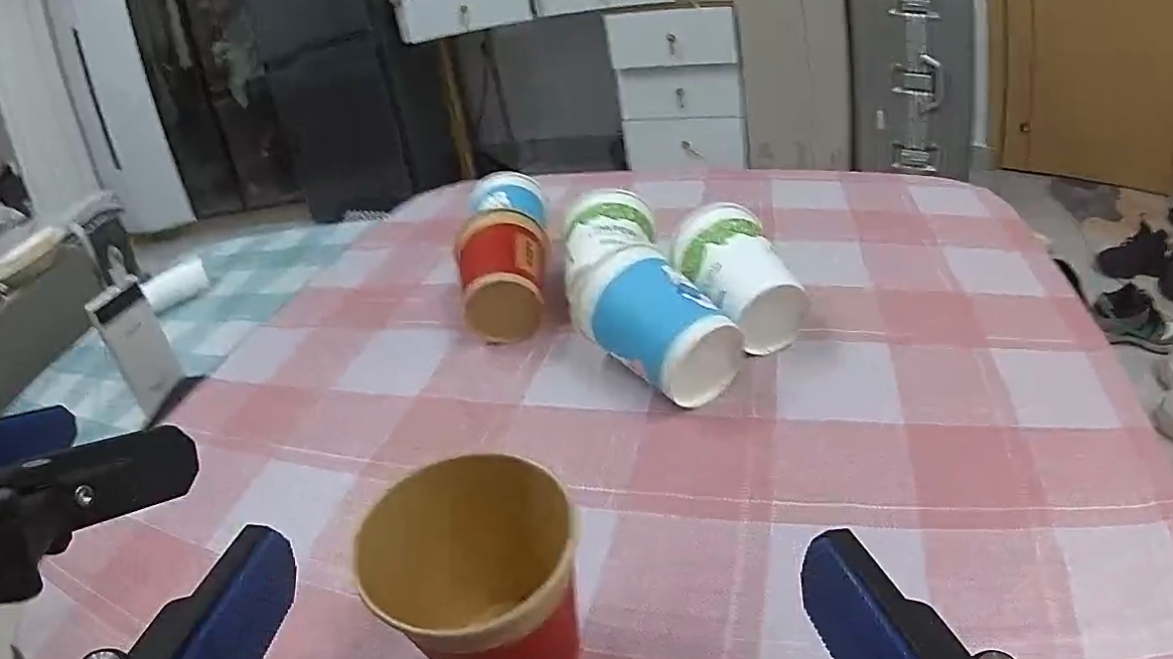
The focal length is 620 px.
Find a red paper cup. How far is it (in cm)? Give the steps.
Location: (499, 249)
Opposite edges: (459, 276), (543, 276)
Apparent size = 543 − 459 = 84 px
Actual size ≈ 6.0 cm
Distance from the camera = focal length × actual size ÷ apparent size = 620 × 6.0 ÷ 84 = 44.3 cm
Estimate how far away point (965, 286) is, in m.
0.385
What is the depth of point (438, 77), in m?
1.978
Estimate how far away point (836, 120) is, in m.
1.443
